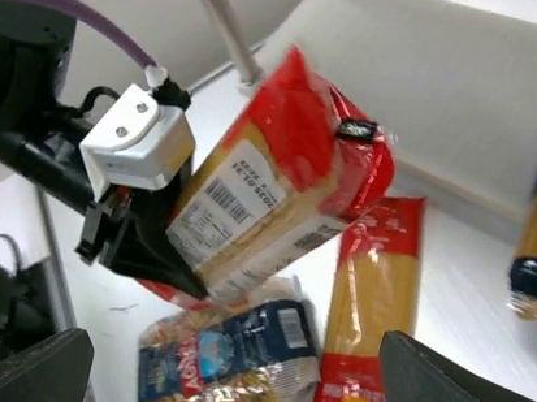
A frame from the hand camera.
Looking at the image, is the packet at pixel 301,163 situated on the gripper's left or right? Right
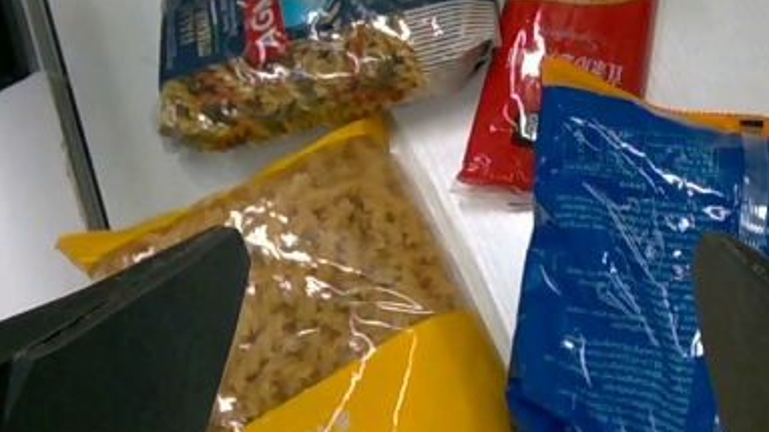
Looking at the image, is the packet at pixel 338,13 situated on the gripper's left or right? Left
